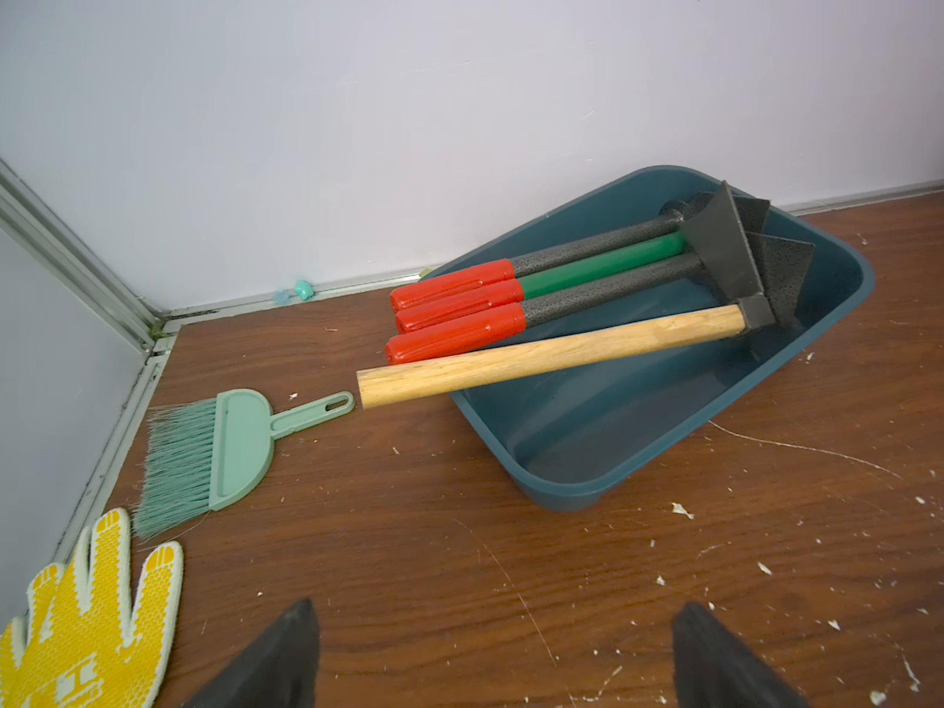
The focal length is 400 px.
Prompt: In a left-right mirrored copy of this photo, which side shows the yellow glove, left or right? Format: JSON
Response: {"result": "right"}

Prompt: Moving from the handle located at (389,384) to the yellow glove, does the horizontal pixel coordinate increase? Format: JSON
Response: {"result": "no"}

Prompt: Treated as a south-up map, would the yellow glove lie to the south of the handle? Format: JSON
Response: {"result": "no"}

